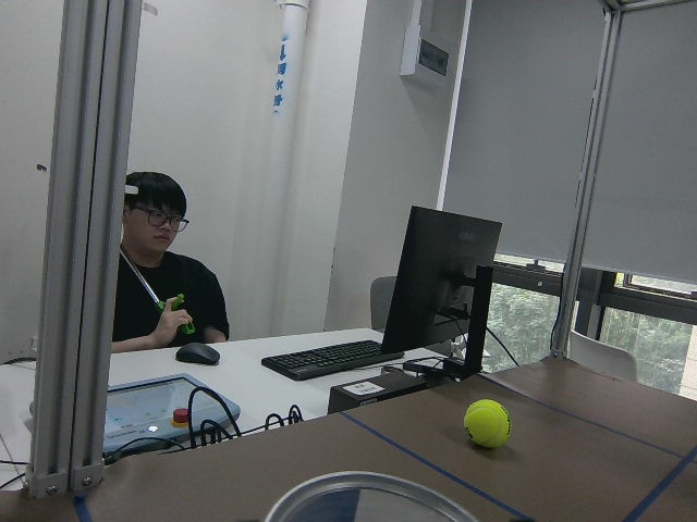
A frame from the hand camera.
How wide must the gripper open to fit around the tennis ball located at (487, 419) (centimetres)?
My estimate is 7 centimetres.

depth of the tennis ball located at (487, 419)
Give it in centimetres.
Depth: 73 centimetres.

